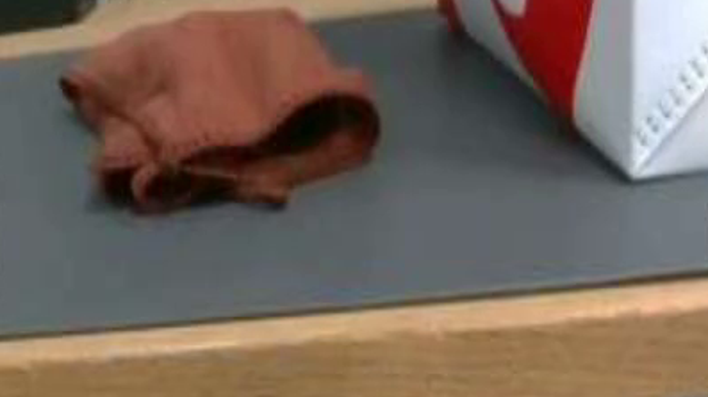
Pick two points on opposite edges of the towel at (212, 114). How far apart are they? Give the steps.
True span ~ 10.6 cm
Edges: (93, 154), (352, 68)
Span in the image = sqrt((352 - 93)**2 + (154 - 68)**2) = 273 px
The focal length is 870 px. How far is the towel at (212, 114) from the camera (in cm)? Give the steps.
Depth = focal length * true span / span in the image = 870 * 10.6 / 273 = 33.8 cm
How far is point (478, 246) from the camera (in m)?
0.273
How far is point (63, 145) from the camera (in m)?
0.424
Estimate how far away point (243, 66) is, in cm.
36.9
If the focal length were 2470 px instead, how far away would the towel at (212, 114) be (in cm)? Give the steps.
Depth = focal length * true span / span in the image = 2470 * 10.6 / 273 = 95.9 cm
